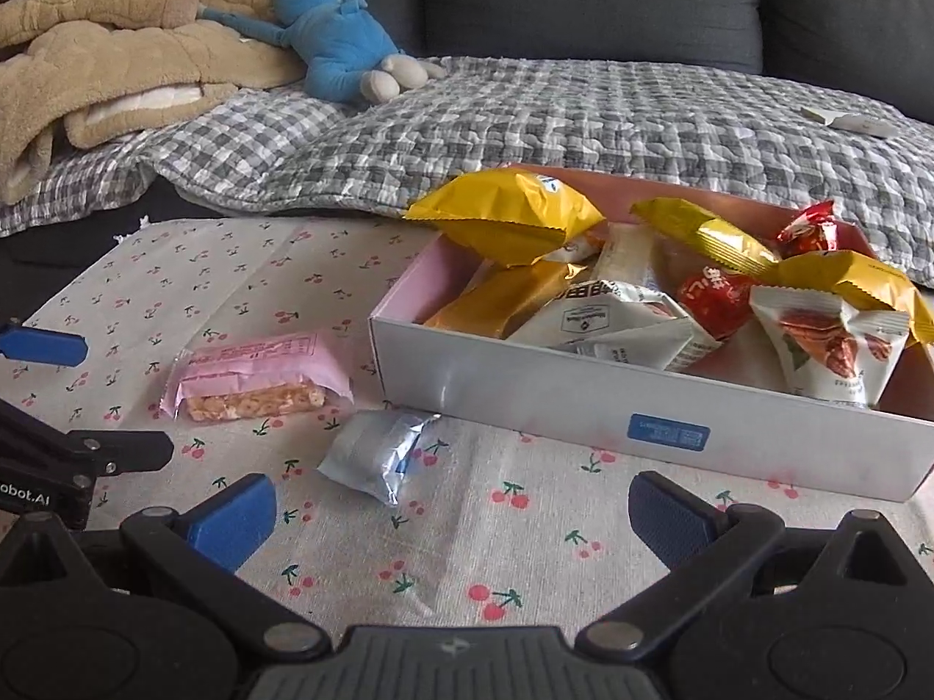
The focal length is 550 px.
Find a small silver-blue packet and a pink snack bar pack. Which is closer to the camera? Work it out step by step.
Small silver-blue packet: at (376, 446), depth ≈ 21.2 cm
Pink snack bar pack: at (259, 377), depth ≈ 24.1 cm
Comparison: 21.2 < 24.1
Closer to the camera: small silver-blue packet
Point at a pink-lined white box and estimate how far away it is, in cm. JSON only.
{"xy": [604, 410], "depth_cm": 20.4}
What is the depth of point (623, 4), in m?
0.68
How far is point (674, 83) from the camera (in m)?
0.57
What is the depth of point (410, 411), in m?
0.24
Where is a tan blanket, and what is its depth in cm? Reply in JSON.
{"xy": [75, 35], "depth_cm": 55.3}
